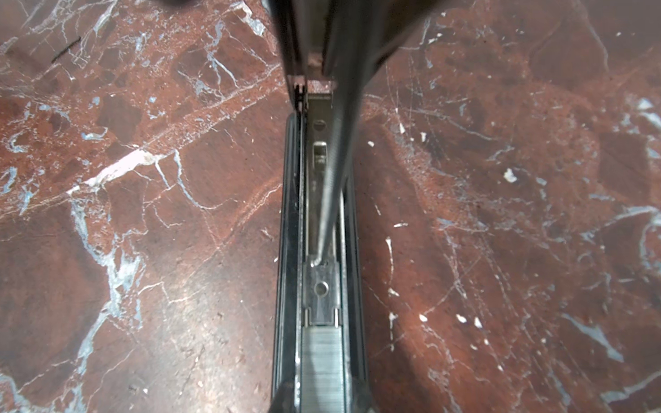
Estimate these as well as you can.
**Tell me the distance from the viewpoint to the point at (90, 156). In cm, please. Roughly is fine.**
Looks like 17 cm.

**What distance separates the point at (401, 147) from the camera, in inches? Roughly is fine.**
6 in from the camera.

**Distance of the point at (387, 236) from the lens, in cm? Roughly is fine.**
Around 14 cm.

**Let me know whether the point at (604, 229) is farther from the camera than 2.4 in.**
Yes.

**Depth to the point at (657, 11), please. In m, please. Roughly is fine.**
Roughly 0.17 m from the viewpoint.

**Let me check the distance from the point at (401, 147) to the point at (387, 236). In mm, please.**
Just about 44 mm.

